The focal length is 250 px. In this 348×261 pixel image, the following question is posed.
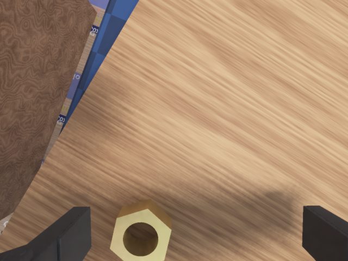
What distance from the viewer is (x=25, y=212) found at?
0.512ft

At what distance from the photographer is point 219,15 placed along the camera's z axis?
150 mm

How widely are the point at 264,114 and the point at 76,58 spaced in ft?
2.253

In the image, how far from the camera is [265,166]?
157 millimetres

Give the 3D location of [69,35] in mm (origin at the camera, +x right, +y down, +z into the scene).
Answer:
(-266, -242, 627)

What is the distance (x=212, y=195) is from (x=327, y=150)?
0.079 metres

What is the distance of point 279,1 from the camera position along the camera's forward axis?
15.0cm

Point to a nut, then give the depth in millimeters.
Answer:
[138, 247], 150 millimeters

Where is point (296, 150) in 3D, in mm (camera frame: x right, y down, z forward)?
(78, 13, 156)

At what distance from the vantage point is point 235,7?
0.150m

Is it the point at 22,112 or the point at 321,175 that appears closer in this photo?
the point at 321,175

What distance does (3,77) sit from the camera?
1.491ft

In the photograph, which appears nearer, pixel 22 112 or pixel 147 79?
pixel 147 79

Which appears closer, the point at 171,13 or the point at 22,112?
the point at 171,13

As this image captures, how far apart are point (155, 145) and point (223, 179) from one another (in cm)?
4.9

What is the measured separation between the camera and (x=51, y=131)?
0.737 m

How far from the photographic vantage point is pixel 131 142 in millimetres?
154

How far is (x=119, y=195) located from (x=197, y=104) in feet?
0.248
